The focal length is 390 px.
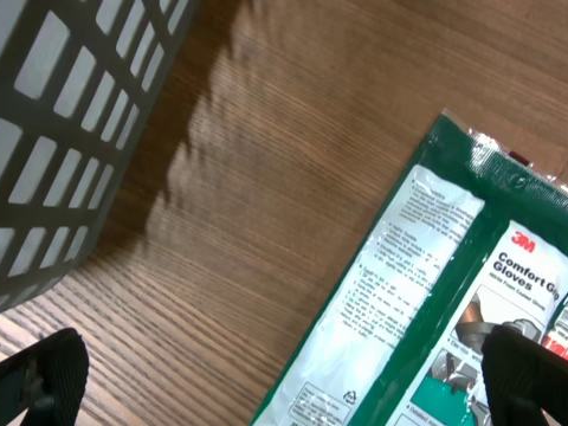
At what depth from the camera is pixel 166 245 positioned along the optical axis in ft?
0.86

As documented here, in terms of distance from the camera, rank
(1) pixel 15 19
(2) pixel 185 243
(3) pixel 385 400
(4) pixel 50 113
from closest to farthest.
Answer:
(1) pixel 15 19, (4) pixel 50 113, (3) pixel 385 400, (2) pixel 185 243

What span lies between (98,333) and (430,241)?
8.96 inches

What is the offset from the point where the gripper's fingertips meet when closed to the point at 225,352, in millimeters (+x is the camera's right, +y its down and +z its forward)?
(-39, 59, 161)

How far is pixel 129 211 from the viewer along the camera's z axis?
0.26m

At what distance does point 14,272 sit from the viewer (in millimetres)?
164

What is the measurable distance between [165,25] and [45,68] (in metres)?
0.10

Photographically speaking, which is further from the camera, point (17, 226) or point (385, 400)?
point (385, 400)

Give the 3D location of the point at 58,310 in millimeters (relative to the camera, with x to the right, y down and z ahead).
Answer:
(-152, 66, 259)

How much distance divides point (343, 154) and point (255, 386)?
0.548 ft

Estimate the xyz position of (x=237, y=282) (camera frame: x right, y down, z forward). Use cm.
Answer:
(-3.1, 4.7, 25.9)

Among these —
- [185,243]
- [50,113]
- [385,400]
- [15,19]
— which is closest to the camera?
[15,19]

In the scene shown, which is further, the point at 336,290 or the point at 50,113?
the point at 336,290

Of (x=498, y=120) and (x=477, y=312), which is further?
(x=498, y=120)

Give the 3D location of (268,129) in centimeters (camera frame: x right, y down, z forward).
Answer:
(-1.1, -5.8, 26.6)

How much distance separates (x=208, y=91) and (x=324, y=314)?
17.0 cm

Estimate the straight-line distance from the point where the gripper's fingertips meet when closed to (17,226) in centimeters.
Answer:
12.3

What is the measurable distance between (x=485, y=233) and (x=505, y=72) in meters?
0.12

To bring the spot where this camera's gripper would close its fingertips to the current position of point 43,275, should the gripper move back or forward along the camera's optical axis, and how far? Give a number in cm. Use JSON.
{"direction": "forward", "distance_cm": 9.4}

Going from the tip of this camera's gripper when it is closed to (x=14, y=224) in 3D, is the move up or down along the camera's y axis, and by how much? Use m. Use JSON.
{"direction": "up", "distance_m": 0.030}

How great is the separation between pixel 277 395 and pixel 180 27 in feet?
0.77

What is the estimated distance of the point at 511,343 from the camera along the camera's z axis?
0.08 m

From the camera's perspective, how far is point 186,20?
0.24 m

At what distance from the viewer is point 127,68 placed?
18.4 centimetres

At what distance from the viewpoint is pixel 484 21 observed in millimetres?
271

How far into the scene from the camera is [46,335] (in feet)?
0.85

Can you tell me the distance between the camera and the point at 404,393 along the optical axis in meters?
0.23
